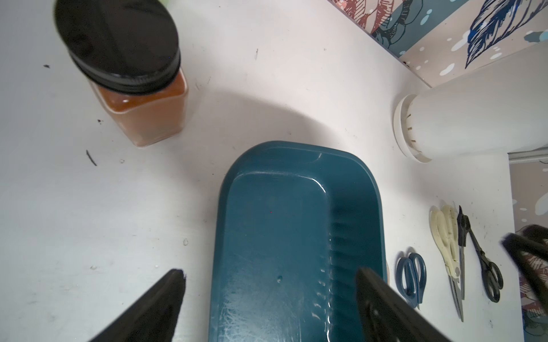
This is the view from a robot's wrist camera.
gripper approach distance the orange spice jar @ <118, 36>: 3.0 centimetres.
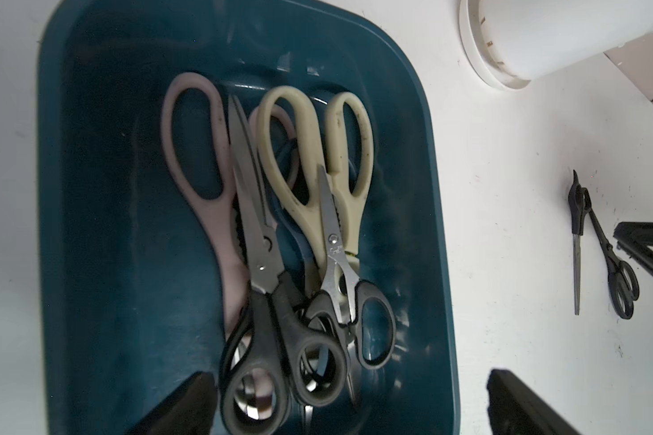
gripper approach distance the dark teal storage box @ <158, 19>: 8.2 centimetres.
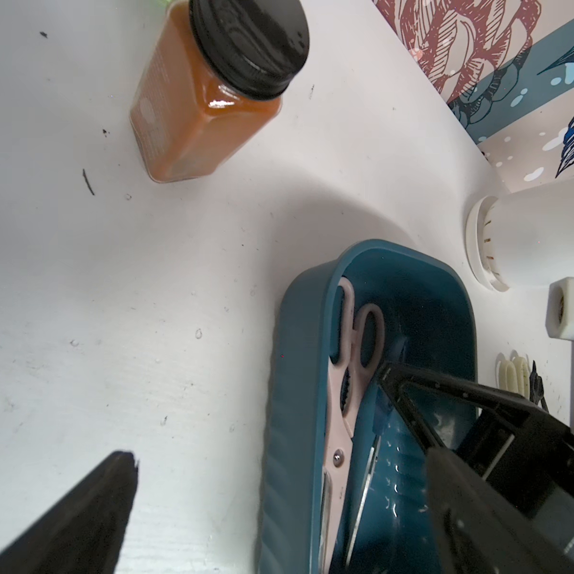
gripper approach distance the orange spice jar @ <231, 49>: 6.2 centimetres.
